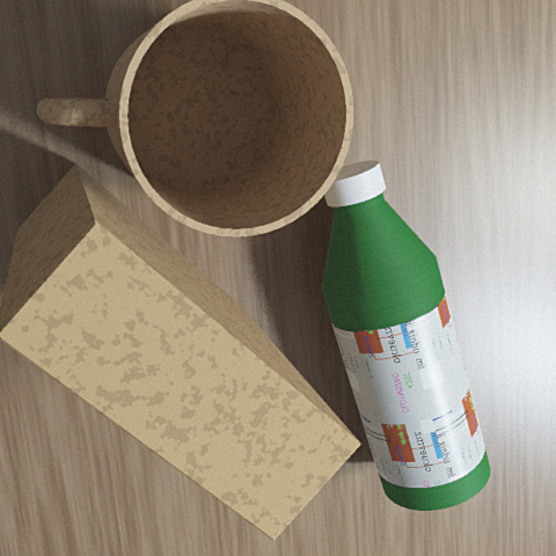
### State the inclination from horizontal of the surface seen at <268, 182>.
89 degrees.

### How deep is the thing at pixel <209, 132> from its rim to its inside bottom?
102 millimetres.

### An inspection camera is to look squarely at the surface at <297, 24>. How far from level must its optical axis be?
2 degrees.

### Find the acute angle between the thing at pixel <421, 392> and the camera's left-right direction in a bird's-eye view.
72 degrees.

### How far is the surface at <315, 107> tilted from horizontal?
89 degrees.

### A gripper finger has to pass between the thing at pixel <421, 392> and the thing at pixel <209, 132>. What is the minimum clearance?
25 millimetres.

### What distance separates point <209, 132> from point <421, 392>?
168 millimetres.

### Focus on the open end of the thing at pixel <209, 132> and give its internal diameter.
84 millimetres.

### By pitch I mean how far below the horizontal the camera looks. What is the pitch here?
69 degrees.

